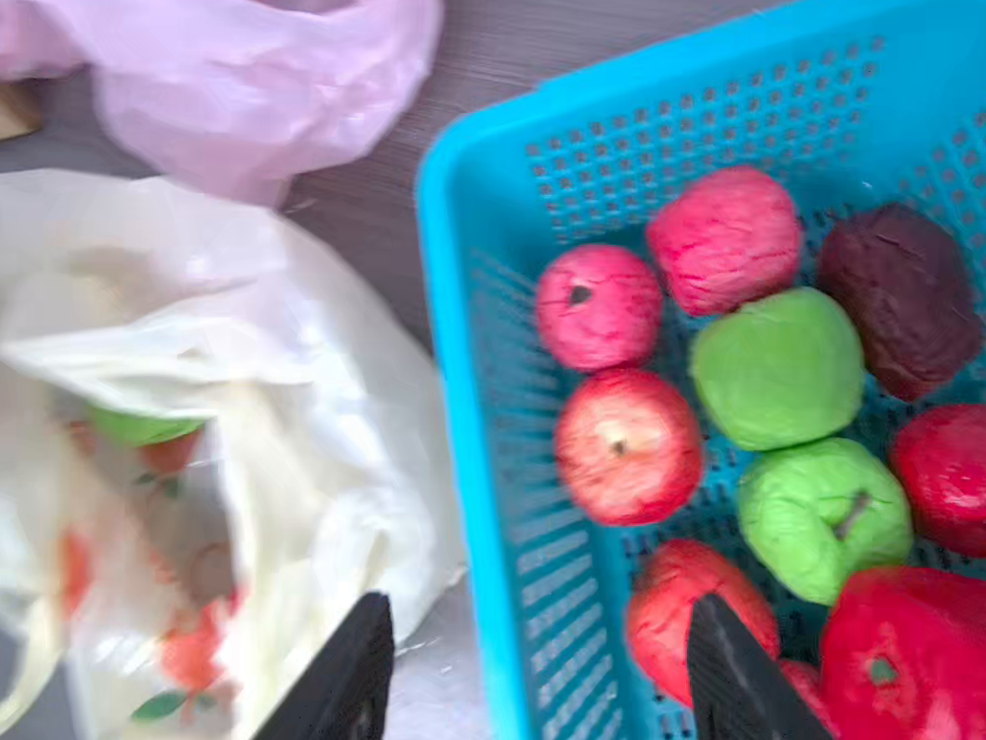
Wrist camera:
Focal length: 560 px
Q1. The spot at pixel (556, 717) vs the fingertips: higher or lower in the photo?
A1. Lower.

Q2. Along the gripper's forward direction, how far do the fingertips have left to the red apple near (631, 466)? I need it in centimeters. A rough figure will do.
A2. 13 cm.

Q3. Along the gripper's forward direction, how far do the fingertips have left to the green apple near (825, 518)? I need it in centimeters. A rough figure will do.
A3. 11 cm.

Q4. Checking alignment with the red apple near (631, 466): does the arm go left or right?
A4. Right.

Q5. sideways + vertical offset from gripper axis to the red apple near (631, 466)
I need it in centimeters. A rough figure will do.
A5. Right by 3 cm, down by 8 cm.

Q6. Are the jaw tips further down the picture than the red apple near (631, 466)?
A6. Yes.

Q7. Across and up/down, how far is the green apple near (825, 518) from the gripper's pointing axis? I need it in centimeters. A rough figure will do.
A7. Right by 11 cm, down by 9 cm.

